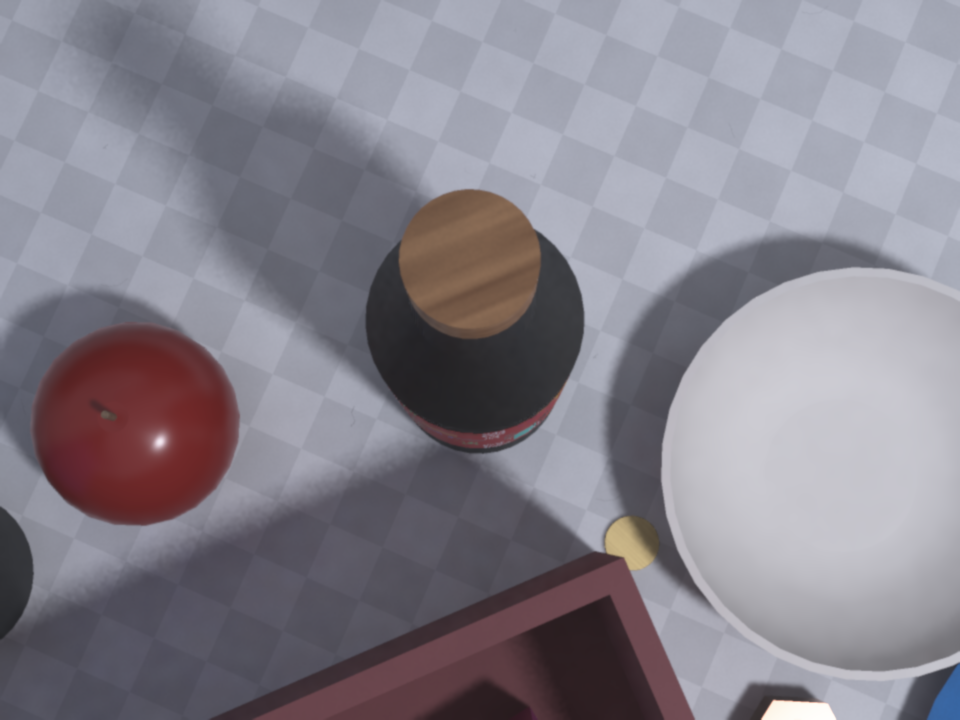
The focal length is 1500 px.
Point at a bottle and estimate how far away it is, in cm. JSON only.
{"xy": [475, 322], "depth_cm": 31.6}
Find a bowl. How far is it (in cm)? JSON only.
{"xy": [827, 473], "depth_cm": 53.8}
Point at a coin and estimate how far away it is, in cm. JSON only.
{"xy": [632, 541], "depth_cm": 53.8}
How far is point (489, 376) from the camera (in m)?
0.378
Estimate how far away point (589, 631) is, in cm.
53.4
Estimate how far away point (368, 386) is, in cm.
54.7
